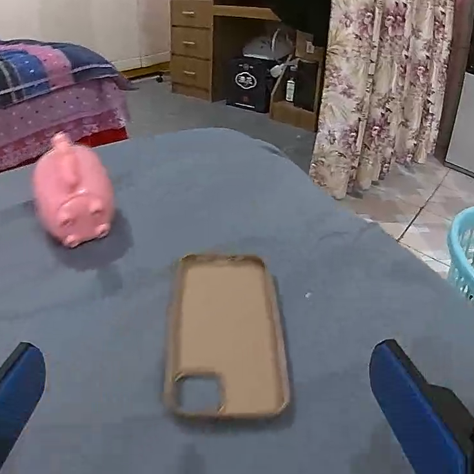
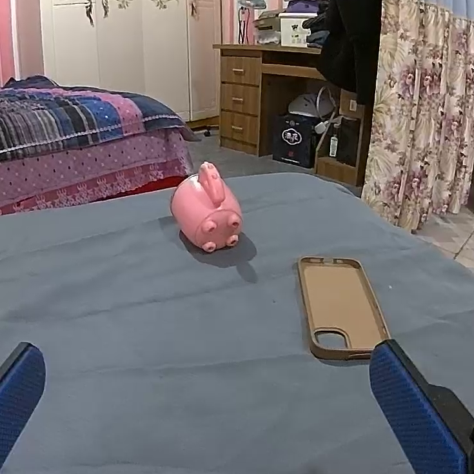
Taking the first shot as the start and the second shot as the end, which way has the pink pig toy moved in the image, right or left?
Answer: right
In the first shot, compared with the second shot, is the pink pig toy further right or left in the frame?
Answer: left
